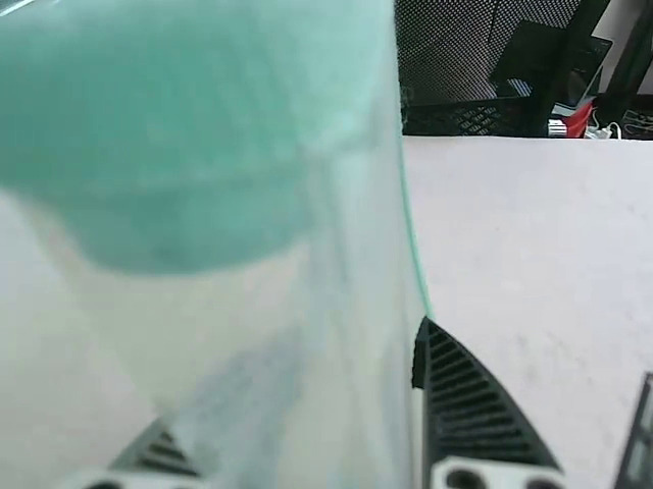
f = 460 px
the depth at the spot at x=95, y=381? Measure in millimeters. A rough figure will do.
187
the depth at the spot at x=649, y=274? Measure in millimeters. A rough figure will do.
270
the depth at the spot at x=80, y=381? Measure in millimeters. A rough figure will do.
189
